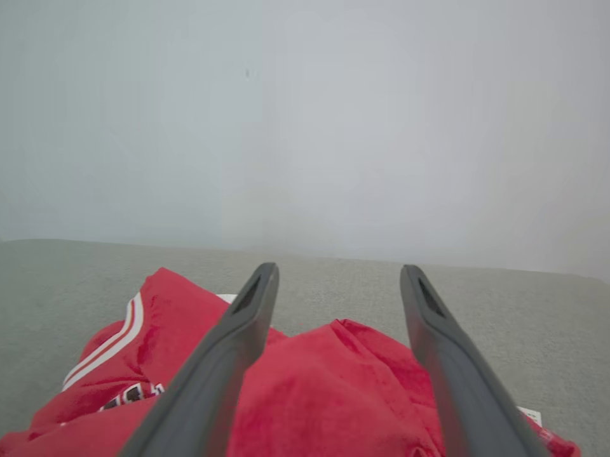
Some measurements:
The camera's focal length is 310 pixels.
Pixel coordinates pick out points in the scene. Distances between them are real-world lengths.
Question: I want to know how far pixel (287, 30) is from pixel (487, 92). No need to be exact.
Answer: 36 cm

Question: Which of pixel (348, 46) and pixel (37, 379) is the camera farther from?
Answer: Pixel (348, 46)

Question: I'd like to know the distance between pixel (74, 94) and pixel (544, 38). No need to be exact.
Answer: 91 cm

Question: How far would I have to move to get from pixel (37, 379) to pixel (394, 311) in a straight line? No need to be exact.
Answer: 33 cm

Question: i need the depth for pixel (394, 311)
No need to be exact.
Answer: 32 cm

